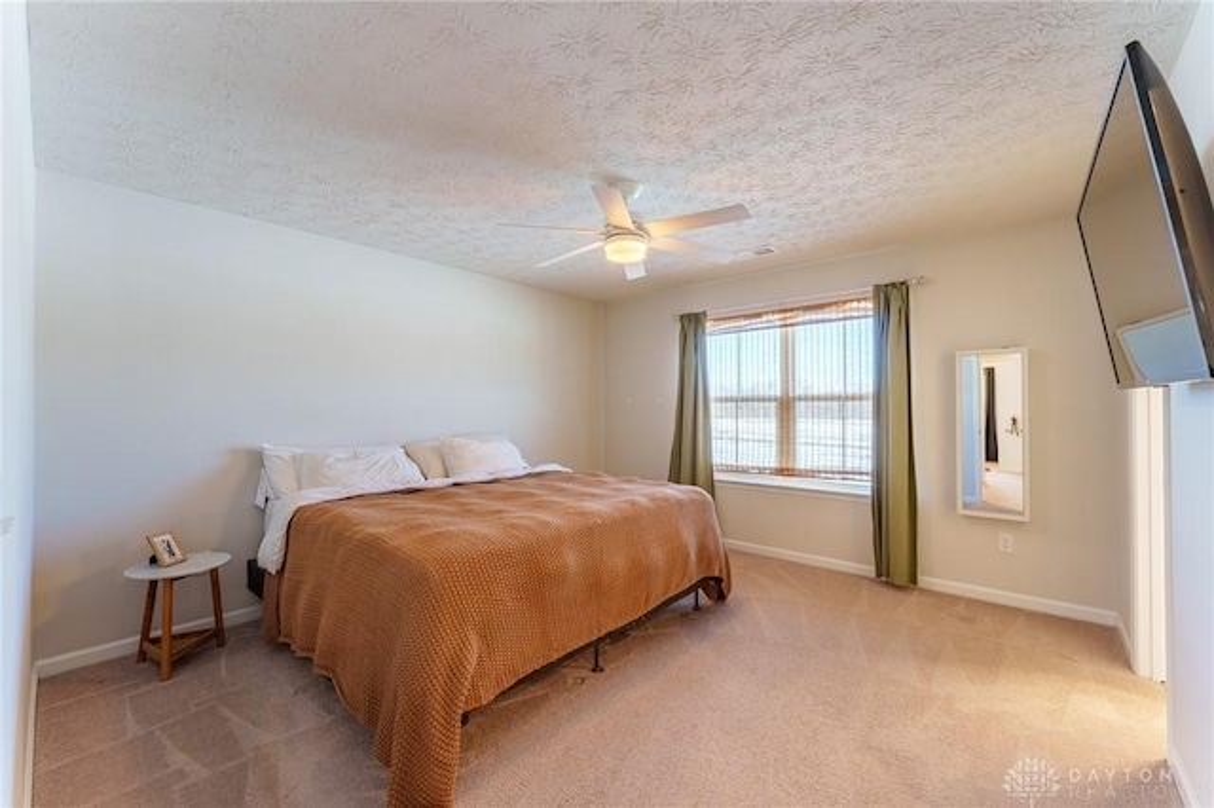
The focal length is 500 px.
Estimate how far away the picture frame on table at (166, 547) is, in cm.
254.5
